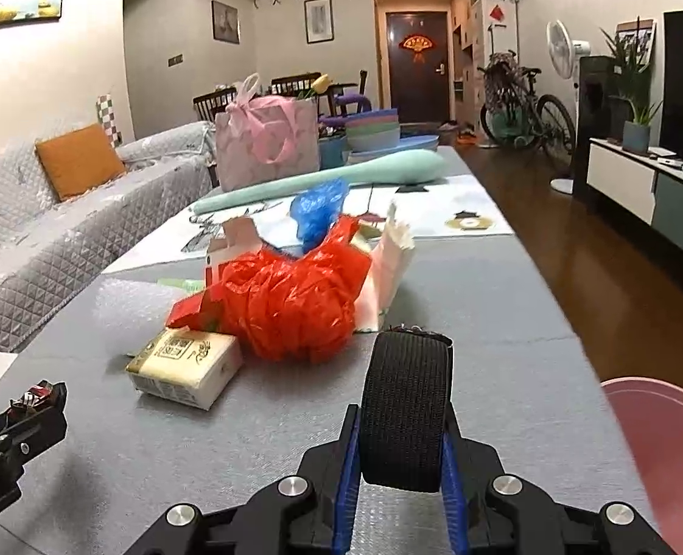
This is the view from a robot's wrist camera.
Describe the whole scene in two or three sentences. A gripper holds a black textured item above a long grey table in a home living area. The table is cluttered with plastic bags, packaging, a small packet, a gift bag and some tubs. A covered sofa is on the left, and a bicycle, a fan and a TV cabinet are on the right, with a dark door at the back.
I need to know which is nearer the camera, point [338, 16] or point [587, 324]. Weighing point [338, 16] against point [587, 324] for camera distance, the nearer is point [587, 324].
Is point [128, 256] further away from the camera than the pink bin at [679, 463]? Yes.
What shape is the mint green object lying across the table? Long and club-like, thicker at one end
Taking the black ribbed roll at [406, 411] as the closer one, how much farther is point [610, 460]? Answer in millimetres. Along the optical axis, point [610, 460] is offset behind the black ribbed roll at [406, 411] by 40 mm.
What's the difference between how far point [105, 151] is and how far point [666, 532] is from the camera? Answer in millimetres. With point [666, 532] set to zero depth, point [105, 151] sits at 1449 mm.
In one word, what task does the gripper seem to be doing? Tidying
